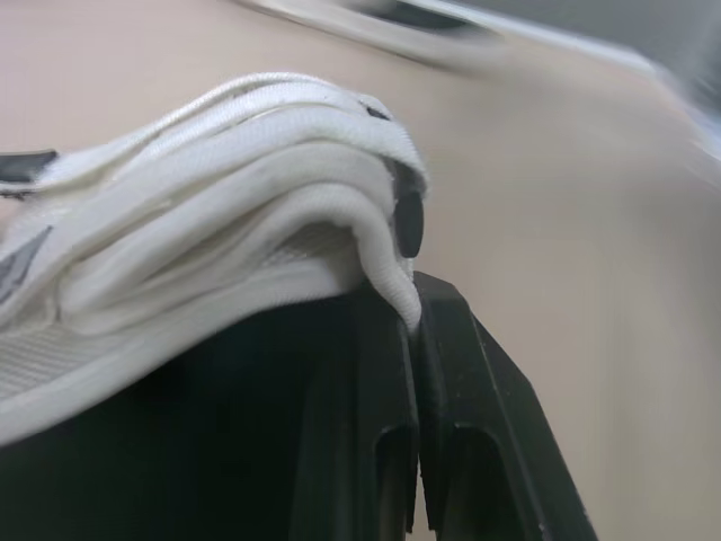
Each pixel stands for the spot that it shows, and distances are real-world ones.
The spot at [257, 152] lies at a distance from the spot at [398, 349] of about 3 cm.
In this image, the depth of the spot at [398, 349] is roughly 6 cm.
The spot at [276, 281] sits 7 cm from the camera.
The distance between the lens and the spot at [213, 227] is 6 cm.
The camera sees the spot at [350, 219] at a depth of 6 cm.
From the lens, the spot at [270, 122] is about 6 cm away.
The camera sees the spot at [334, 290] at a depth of 7 cm.
